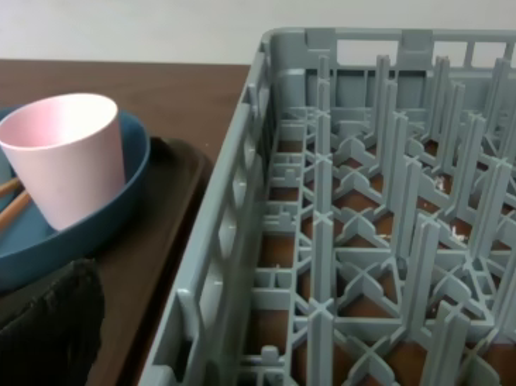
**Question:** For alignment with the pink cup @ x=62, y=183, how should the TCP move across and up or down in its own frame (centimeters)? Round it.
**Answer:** Left 16 cm, then down 8 cm.

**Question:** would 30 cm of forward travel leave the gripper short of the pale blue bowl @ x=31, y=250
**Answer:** No.

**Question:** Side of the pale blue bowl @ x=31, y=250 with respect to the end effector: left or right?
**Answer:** Left.

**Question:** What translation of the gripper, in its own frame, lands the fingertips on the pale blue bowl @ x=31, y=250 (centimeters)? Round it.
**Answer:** Left 16 cm, then down 10 cm, then forward 14 cm.

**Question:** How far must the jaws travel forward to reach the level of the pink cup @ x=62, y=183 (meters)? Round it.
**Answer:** Approx. 0.18 m.

